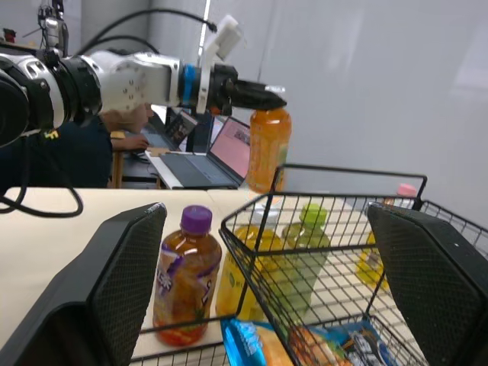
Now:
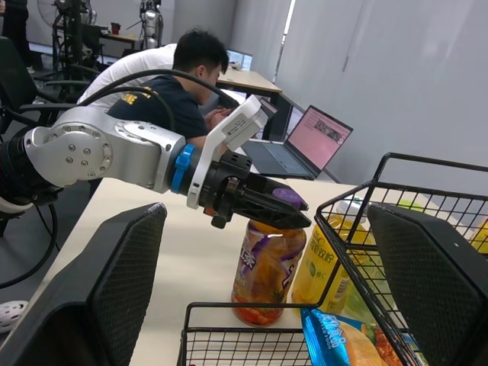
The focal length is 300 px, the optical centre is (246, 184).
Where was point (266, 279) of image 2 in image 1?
[186, 298]
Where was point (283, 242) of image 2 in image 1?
[198, 259]
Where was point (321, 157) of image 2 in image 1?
[243, 165]
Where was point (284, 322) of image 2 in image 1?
[208, 337]
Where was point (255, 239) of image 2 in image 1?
[169, 261]
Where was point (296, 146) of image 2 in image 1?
[218, 156]
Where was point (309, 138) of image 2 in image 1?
[231, 147]
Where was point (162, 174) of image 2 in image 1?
moved
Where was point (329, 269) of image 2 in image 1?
hidden
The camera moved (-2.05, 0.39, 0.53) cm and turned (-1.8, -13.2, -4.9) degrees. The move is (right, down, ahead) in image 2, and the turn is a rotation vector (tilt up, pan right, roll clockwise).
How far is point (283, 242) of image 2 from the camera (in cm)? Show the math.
Same point in image 1: (198, 259)
Lens distortion: small
With the camera's turn undone = (198, 259) rotated by (1.8, 13.2, 4.9) degrees = (262, 247)
Shift in x = 262 − 283 = -21 px
Pixels from centre = 262 − 246 = 16 px
Depth = (focal length × move right − pixels from centre × move ahead) / shift = (300 × (-2.05) − 16 × 0.53) / (-21) = (-615 − 8.48) / (-21) = -623.48 / (-21) = 29.7 cm
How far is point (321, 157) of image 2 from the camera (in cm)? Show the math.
Same point in image 1: (243, 165)
Lens distortion: small
With the camera's turn undone = (243, 165) rotated by (1.8, 13.2, 4.9) degrees = (315, 158)
Shift in x = 315 − 321 = -6 px, too small to triangulate
Estimated depth ≈ 107.6 cm
